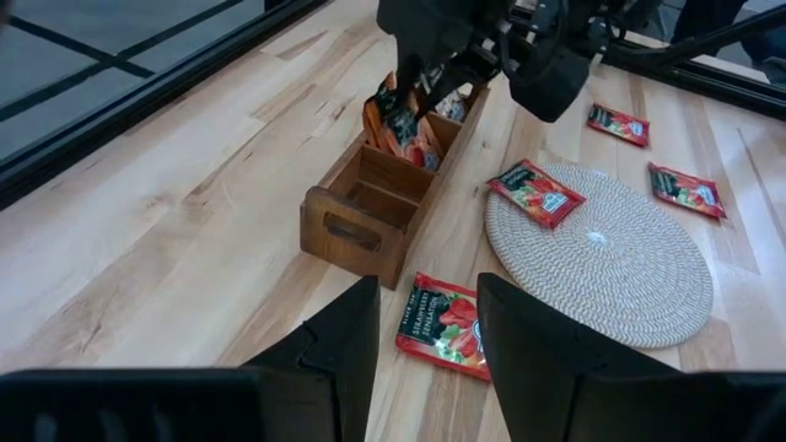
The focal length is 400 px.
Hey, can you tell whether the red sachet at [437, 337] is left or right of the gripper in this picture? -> right
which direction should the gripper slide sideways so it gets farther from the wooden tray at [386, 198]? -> right
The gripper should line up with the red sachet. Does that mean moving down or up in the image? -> down
